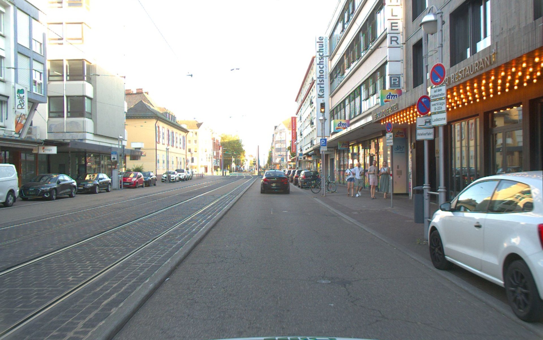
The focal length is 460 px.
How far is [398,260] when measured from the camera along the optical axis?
305 inches

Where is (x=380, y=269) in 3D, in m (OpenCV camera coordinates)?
(1.62, 1.51, 7.06)

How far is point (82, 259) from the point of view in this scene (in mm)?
7609

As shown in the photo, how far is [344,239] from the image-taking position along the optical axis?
10120 millimetres

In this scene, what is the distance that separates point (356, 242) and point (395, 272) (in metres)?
2.89

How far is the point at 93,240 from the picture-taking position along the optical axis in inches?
382

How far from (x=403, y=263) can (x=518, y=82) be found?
6.74m

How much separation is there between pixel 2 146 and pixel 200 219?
59.6 feet

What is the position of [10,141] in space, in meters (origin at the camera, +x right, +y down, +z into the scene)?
(-15.32, -1.42, 26.36)

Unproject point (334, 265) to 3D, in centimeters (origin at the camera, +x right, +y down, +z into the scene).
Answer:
(94, 151, 739)

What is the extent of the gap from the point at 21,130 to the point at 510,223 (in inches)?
1401

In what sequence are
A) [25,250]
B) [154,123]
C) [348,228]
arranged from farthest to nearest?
[154,123] → [348,228] → [25,250]

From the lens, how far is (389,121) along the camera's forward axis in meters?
20.8

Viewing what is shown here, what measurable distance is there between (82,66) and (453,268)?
1757 inches

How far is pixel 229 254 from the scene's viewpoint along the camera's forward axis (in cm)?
834

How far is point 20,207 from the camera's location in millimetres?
21918

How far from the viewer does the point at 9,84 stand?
2943 centimetres

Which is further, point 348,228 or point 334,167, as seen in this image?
point 334,167

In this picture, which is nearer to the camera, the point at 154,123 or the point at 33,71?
the point at 33,71

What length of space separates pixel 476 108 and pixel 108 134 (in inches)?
1576

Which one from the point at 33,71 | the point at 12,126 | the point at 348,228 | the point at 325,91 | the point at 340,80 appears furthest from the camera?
the point at 325,91

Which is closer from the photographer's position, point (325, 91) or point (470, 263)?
point (470, 263)

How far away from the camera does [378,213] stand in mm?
15673
